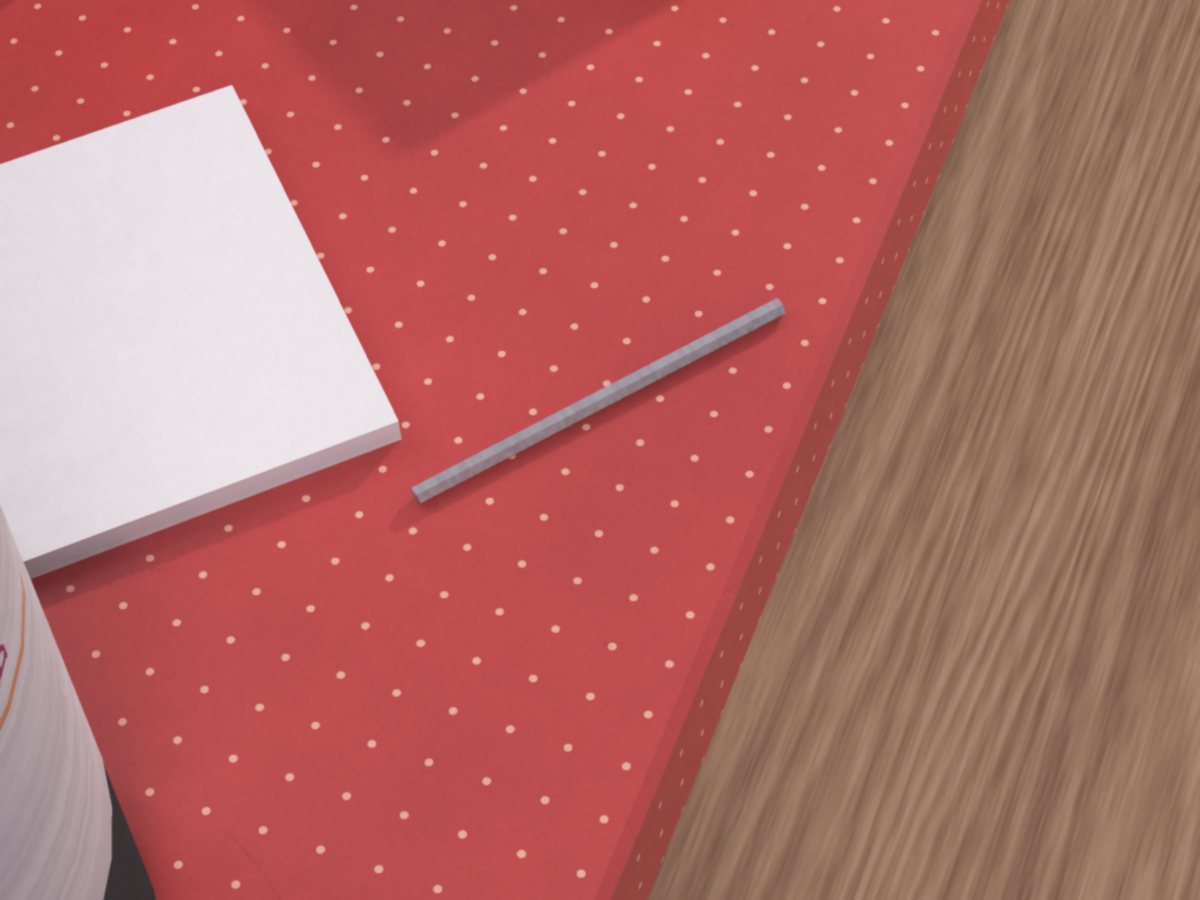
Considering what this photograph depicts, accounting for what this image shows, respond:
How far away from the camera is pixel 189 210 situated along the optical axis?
18.14 inches

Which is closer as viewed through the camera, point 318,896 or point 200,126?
point 318,896

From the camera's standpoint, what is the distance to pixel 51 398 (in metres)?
0.438

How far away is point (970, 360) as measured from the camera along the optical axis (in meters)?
1.360

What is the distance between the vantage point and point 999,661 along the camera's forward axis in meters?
1.256

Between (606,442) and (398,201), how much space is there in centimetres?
6.5

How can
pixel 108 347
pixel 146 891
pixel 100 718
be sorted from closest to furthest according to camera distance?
pixel 146 891 → pixel 100 718 → pixel 108 347

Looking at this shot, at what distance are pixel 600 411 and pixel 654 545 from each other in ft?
0.092

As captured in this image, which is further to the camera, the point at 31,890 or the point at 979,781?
the point at 979,781

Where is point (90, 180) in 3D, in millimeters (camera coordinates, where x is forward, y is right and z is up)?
(466, -90, 48)

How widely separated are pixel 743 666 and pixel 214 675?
86.0 centimetres

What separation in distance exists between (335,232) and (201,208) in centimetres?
2.4

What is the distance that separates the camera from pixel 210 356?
44.2 cm

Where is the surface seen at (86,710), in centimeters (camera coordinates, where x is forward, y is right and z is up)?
(40.9, -8.0, -4.0)

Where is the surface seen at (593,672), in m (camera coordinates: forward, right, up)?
(0.410, -0.001, -0.035)

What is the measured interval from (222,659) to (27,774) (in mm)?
103

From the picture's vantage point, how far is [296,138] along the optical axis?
0.477 m

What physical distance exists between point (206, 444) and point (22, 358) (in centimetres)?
3.8

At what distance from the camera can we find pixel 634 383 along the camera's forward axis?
438 millimetres

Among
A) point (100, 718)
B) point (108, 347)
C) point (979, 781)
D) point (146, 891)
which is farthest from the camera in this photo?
point (979, 781)

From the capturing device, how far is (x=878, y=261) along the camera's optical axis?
0.462m

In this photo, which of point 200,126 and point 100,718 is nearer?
point 100,718

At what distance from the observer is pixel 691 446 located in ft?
1.423
